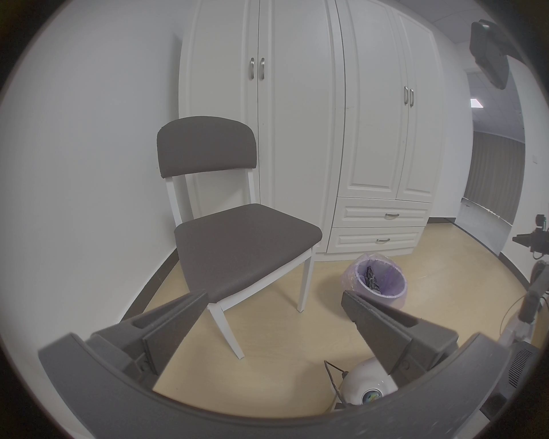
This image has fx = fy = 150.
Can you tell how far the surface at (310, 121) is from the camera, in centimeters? Roughly 58.1 cm.
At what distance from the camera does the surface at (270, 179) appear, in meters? Somewhere near 0.704 m.
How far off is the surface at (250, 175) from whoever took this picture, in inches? Maybe 25.4 in.
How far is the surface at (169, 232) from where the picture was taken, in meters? It's roughly 0.841 m from the lens.
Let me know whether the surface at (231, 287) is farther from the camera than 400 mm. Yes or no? no
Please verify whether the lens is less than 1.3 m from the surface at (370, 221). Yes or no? yes
